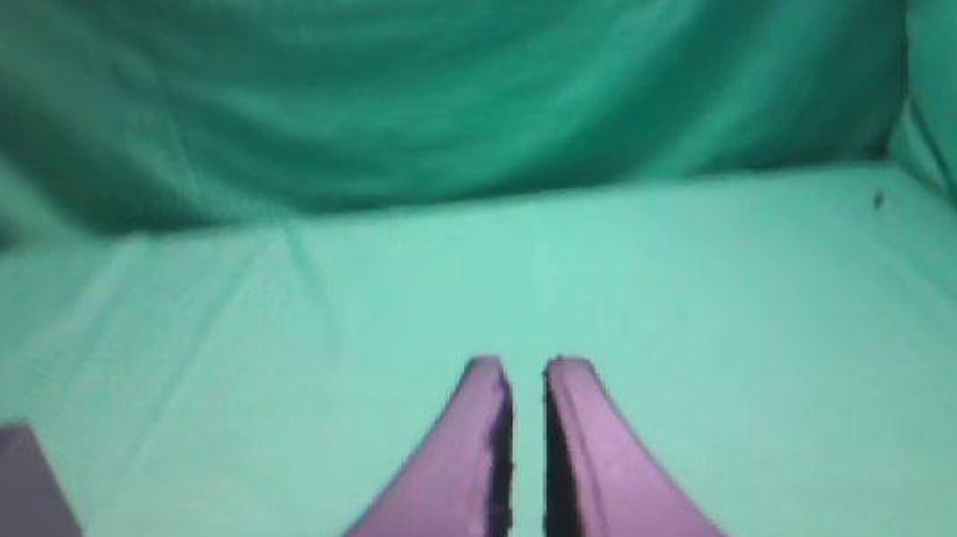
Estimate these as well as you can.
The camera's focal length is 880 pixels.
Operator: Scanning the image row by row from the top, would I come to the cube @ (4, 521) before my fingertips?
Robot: no
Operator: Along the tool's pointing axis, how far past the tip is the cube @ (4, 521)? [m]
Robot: 0.201 metres
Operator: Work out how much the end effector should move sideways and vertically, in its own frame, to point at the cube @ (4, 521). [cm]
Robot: left 22.7 centimetres; down 23.6 centimetres
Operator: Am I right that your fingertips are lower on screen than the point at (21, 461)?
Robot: no
